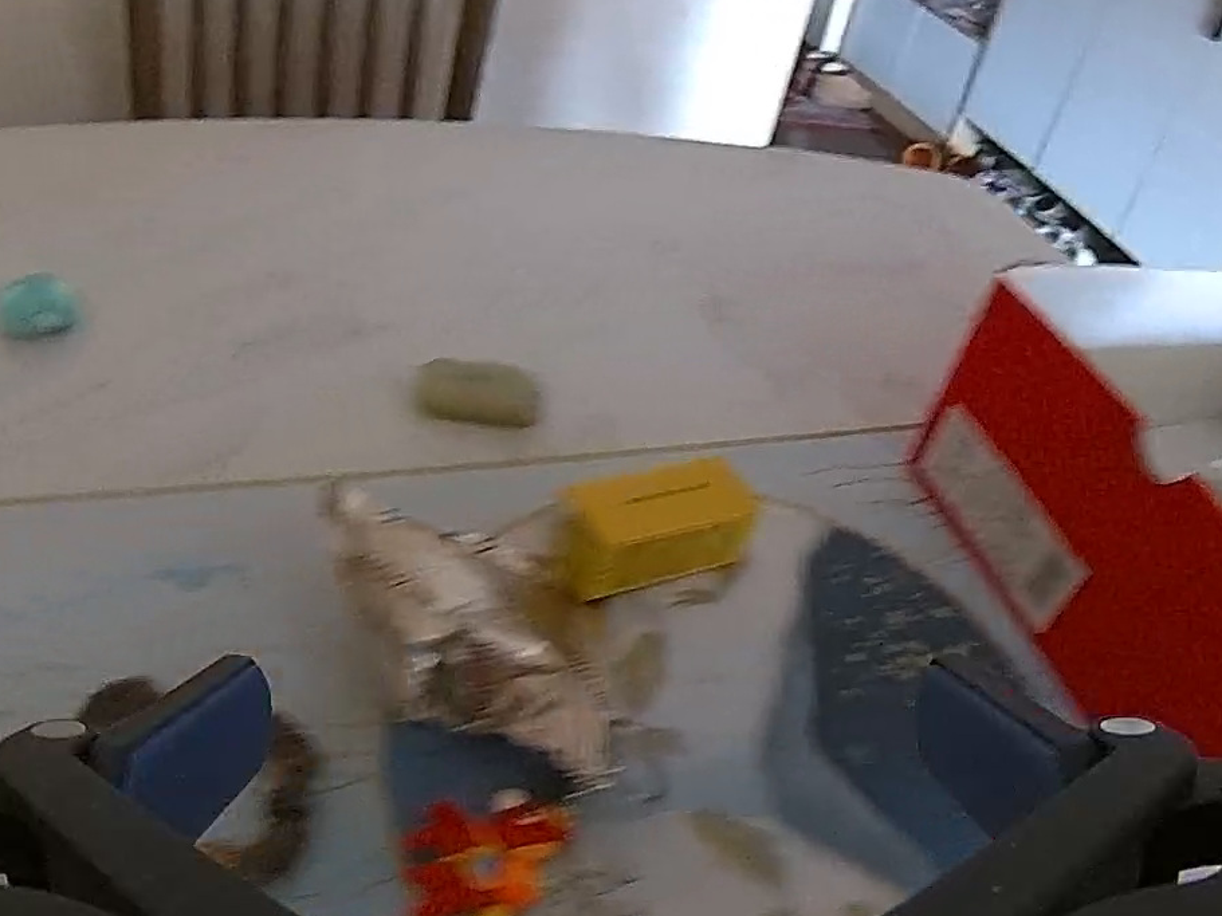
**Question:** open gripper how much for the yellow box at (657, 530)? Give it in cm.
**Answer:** 4.2 centimeters.

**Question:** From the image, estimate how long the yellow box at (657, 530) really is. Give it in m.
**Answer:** 0.080 meters.

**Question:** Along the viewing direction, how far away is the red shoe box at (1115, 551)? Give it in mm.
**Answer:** 339 millimeters.

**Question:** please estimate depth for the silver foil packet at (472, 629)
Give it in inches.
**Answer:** 11.0 inches.

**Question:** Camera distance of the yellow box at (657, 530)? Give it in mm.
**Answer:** 343 millimeters.

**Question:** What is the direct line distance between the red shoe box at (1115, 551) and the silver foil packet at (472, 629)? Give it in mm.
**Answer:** 237 millimeters.

